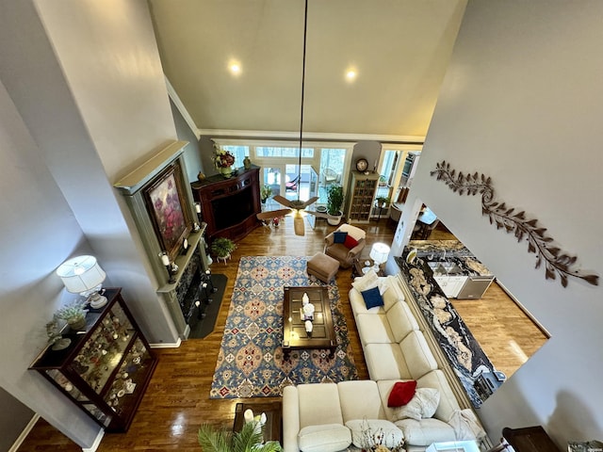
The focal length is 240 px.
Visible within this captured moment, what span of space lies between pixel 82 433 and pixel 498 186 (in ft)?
18.3

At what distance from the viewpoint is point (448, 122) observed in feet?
11.6

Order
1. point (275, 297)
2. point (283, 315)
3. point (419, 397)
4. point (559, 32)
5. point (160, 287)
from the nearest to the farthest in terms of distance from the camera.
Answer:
point (559, 32) → point (419, 397) → point (160, 287) → point (283, 315) → point (275, 297)

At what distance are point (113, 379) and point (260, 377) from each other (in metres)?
1.92

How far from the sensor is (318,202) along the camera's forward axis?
26.8 ft

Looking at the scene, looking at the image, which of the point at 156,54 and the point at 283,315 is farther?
the point at 283,315

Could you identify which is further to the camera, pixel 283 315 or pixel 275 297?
pixel 275 297

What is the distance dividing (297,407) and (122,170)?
3.47 meters

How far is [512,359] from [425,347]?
179 centimetres

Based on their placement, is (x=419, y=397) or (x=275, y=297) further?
(x=275, y=297)

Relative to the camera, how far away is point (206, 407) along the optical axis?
11.2ft

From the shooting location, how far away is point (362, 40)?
391 centimetres

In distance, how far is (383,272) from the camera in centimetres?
567

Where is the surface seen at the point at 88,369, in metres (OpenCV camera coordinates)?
(-2.35, 1.58, 2.67)

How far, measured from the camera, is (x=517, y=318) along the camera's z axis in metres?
4.75

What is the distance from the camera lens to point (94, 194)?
8.22ft

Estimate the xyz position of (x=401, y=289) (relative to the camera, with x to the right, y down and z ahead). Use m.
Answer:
(1.92, 1.22, 4.65)

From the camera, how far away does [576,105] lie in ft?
6.57

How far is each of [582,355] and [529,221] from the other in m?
1.17

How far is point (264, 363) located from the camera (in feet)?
13.1

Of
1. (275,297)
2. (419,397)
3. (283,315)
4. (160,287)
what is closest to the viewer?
(419,397)

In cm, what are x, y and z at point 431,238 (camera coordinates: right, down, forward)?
(372, 36, 693)

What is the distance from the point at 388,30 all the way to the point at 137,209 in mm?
4412
